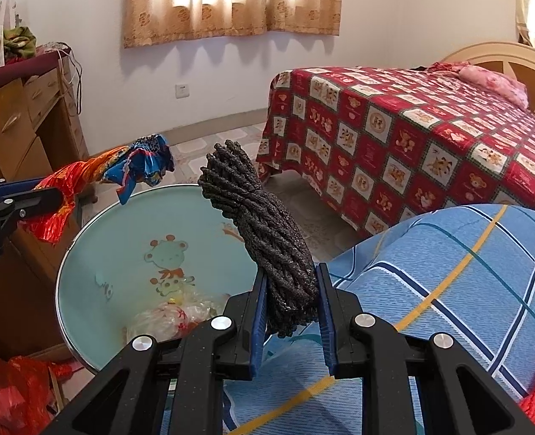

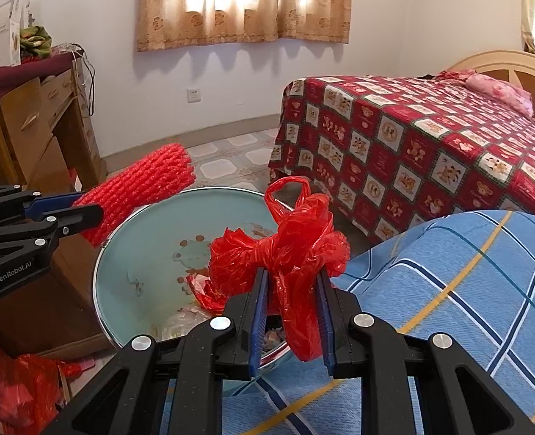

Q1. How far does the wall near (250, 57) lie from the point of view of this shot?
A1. Roughly 151.6 centimetres

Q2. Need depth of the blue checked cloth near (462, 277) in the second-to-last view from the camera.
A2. Roughly 16.7 centimetres

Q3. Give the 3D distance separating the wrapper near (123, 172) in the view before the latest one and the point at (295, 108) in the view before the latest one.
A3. Roughly 87.2 centimetres

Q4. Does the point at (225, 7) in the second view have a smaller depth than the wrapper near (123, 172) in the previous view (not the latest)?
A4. No

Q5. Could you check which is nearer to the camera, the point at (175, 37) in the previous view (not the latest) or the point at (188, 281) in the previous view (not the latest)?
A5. The point at (188, 281) in the previous view (not the latest)

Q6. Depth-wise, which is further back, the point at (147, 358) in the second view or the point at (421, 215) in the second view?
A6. The point at (421, 215) in the second view

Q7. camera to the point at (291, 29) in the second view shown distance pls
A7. Roughly 134.5 centimetres

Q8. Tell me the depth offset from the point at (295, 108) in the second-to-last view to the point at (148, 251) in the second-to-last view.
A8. Roughly -58.8 centimetres

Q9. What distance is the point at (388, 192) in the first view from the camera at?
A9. Roughly 66.6 centimetres

